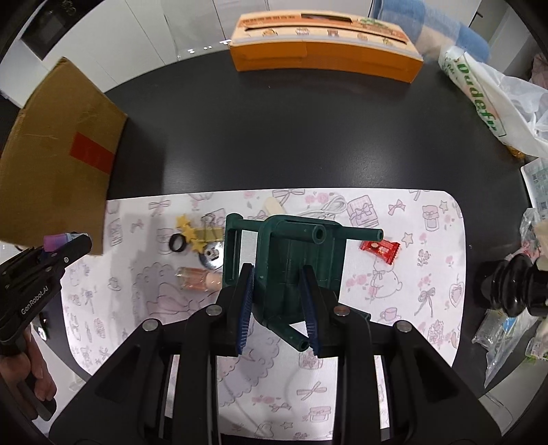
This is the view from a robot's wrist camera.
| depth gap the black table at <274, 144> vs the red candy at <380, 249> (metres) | 0.052 |
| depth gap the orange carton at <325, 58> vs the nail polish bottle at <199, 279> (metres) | 0.041 |
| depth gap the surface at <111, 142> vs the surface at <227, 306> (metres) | 0.213 |
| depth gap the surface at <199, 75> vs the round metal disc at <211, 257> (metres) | 0.073 |
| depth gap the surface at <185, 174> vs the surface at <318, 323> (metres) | 0.213 |
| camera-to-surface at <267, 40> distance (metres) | 0.249 |
